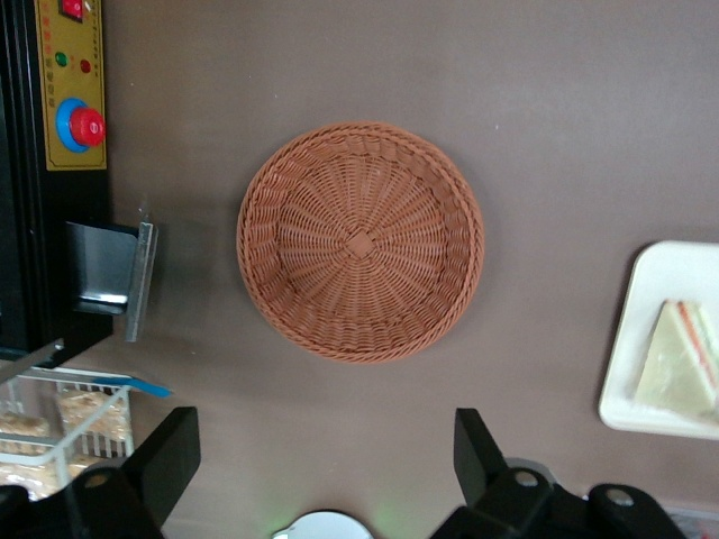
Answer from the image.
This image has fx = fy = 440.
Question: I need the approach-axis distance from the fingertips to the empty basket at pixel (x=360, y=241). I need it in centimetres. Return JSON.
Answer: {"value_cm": 39.8}

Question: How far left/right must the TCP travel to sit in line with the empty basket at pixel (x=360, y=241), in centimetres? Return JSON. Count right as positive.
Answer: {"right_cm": 1.1}

